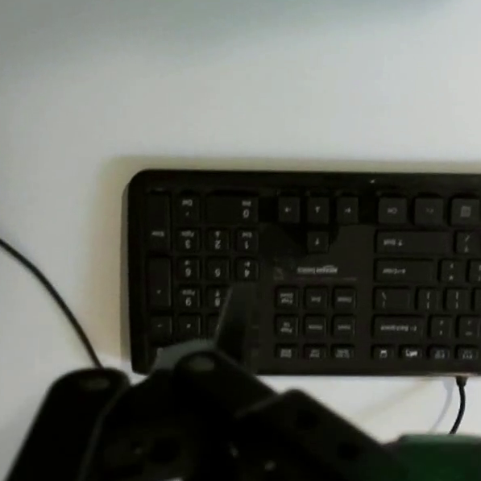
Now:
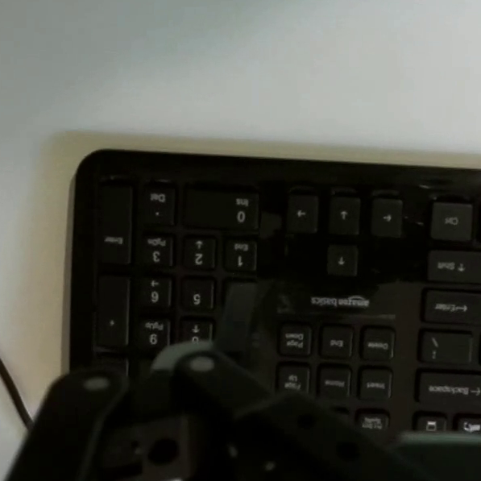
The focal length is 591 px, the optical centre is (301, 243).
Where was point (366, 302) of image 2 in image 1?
[336, 269]
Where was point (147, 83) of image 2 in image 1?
[174, 121]
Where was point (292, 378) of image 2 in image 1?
[286, 324]
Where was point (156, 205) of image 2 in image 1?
[186, 208]
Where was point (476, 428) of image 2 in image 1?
[414, 354]
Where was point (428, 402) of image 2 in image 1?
[380, 337]
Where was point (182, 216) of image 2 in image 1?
[204, 214]
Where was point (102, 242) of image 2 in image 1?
[149, 235]
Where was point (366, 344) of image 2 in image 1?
[337, 299]
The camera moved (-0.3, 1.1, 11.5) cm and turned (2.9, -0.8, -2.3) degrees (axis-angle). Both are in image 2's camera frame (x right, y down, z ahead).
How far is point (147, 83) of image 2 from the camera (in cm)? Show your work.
Same point in image 1: (174, 121)
Lens distortion: small
Without the rotation = (174, 121) rotated by (-2.9, 0.8, 2.3) degrees = (188, 147)
Parallax in y = 147 − 83 = 64 px
Pixels from centre = 147 − 243 = -96 px
Depth = (focal length × move down − pixels from centre × move ahead) / parallax = (591 × 1.1 − (-96) × 11.5) / 64 = (650.1 − (-1104)) / 64 = 1754.1 / 64 = 27.4 cm
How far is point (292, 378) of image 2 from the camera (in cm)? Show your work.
Same point in image 1: (286, 324)
Lens distortion: small
Without the rotation = (286, 324) rotated by (-2.9, 0.8, 2.3) degrees = (290, 354)
Parallax in y = 354 − 378 = -24 px
Pixels from centre = 354 − 243 = 111 px
Depth = (focal length × move down − pixels from centre × move ahead) / parallax = (591 × 1.1 − 111 × 11.5) / (-24) = (650.1 − 1276.5) / (-24) = -626.4 / (-24) = 26.1 cm
